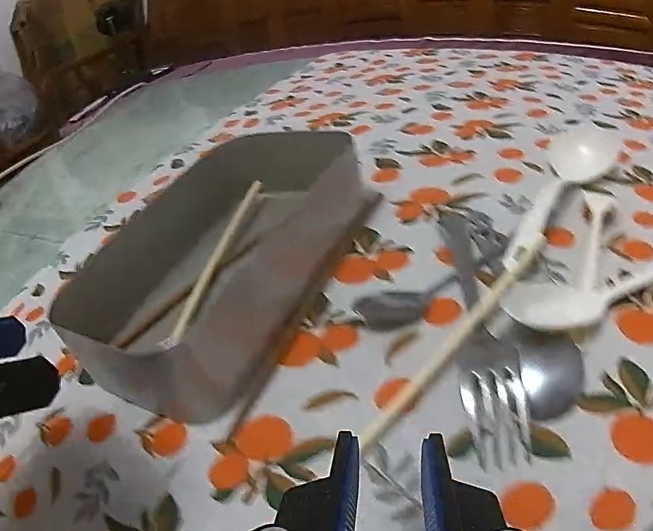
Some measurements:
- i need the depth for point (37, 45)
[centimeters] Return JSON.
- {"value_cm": 162.1}
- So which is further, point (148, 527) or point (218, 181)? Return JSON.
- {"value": "point (218, 181)"}
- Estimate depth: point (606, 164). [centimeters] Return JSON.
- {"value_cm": 29.8}
